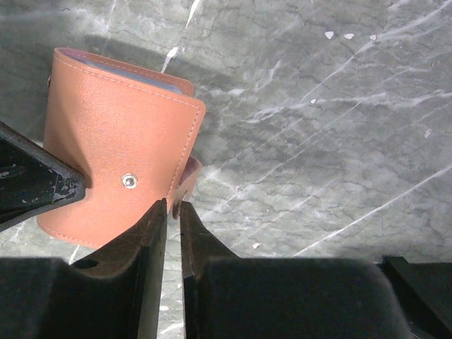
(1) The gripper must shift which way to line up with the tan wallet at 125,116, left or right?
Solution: It's left for the tan wallet at 125,116.
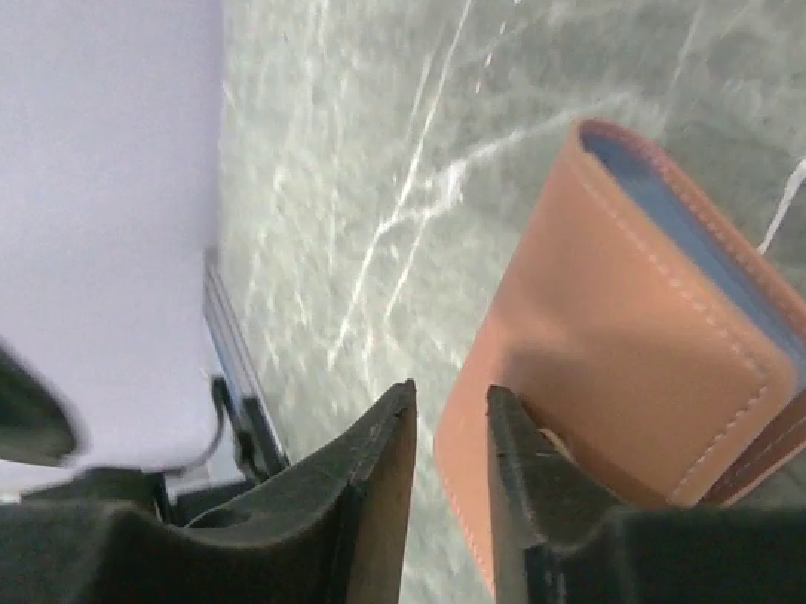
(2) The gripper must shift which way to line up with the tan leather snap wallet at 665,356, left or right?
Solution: It's right for the tan leather snap wallet at 665,356.
